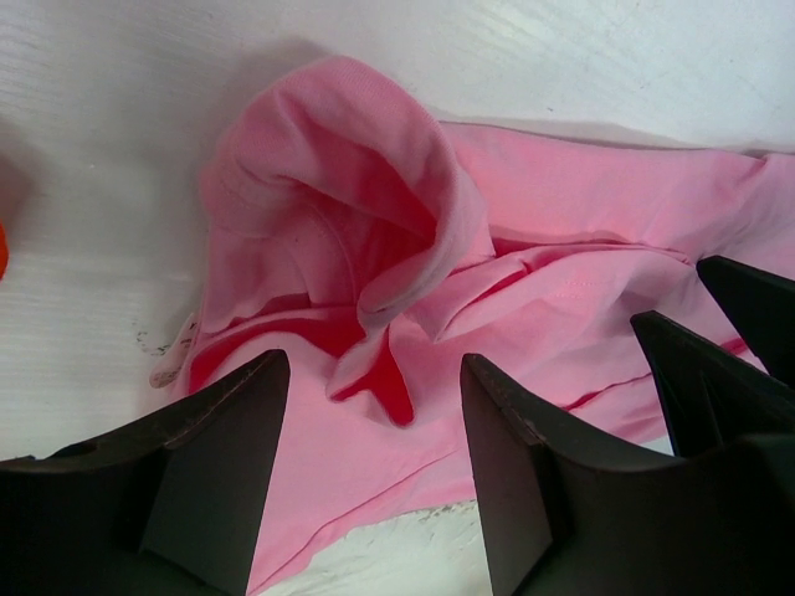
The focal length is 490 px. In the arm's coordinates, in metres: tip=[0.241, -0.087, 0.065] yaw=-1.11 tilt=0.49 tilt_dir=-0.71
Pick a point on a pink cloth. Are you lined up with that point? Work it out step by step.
Pink cloth: at (388, 241)
Going straight down, the gripper lands at: (320, 274)
Error right in the picture ≈ 0.025 m
Error up in the picture ≈ 0.012 m
Picture right, in the arm's axes = (cos(yaw), sin(yaw)) = (cos(-1.11), sin(-1.11)) = (0.445, -0.896)
Picture up, in the arm's axes = (-sin(yaw), cos(yaw)) = (0.896, 0.445)
Move = error right * picture right + error up * picture up = 0.025 * (0.445, -0.896) + 0.012 * (0.896, 0.445) = (0.022, -0.017) m
Target = tip + move = (0.241, -0.087) + (0.022, -0.017) = (0.263, -0.104) m
Distance to move = sqrt(0.022^2 + (-0.017)^2) = 0.028 m
Lined up (within 0.02 m)? 0.028 >= 0.02, so no
